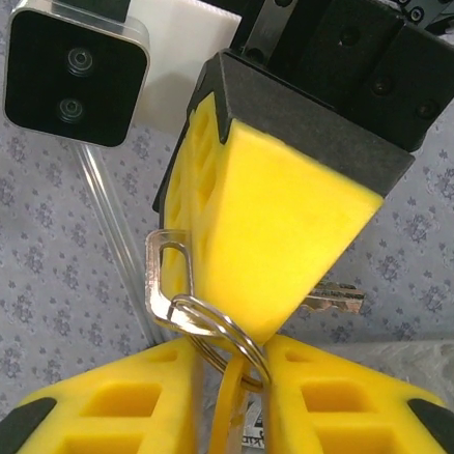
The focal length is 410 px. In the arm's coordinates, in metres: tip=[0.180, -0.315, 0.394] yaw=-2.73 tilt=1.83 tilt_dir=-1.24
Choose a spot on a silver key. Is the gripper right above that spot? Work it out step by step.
Silver key: at (159, 273)
Spot straight below the gripper: (230, 358)
Error right in the picture ~ -0.006 m
Error up in the picture ~ -0.011 m, after correcting for the viewing angle (in raw pixels, the point is above the landing spot)
Picture right, in the arm's axes = (cos(yaw), sin(yaw)) = (cos(-2.73), sin(-2.73)) = (-0.916, -0.400)
Picture up, in the arm's axes = (-sin(yaw), cos(yaw)) = (0.400, -0.916)
Move = error right * picture right + error up * picture up = -0.006 * (-0.916, -0.400) + (-0.011) * (0.400, -0.916) = (0.001, 0.012) m
New position = tip + move = (0.180, -0.315) + (0.001, 0.012) = (0.181, -0.303) m
Length of the move = sqrt(0.001**2 + 0.012**2) = 0.012 m
Lined up (within 0.02 m)? 0.012 < 0.02, so yes
